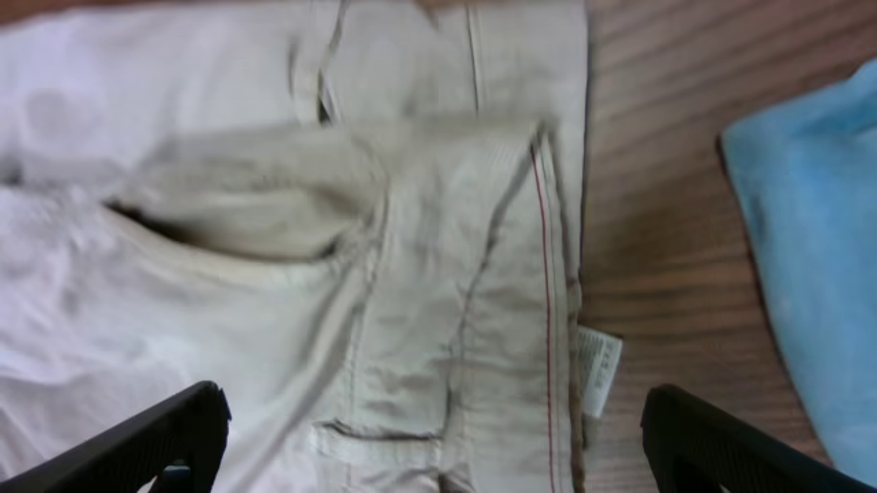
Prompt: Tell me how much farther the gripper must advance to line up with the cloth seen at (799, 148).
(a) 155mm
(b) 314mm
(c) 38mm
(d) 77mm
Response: (d) 77mm

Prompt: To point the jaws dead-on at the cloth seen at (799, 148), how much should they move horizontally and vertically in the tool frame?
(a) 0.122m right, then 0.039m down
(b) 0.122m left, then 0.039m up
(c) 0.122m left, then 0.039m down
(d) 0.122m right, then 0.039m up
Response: (d) 0.122m right, then 0.039m up

